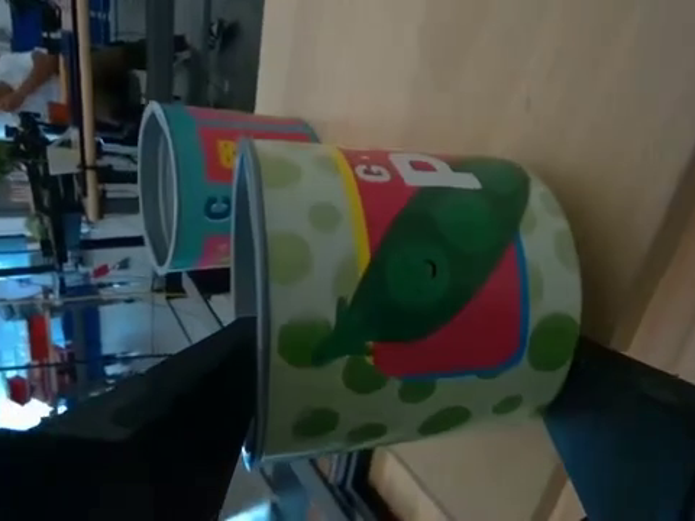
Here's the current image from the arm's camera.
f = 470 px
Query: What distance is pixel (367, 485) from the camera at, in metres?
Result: 0.435
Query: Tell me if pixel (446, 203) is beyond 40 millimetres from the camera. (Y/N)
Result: Y.
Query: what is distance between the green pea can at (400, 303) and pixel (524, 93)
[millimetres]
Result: 66
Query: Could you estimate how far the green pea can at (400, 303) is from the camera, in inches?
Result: 3.0
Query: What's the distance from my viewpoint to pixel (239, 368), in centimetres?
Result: 8.9
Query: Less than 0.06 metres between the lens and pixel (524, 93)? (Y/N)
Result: N.
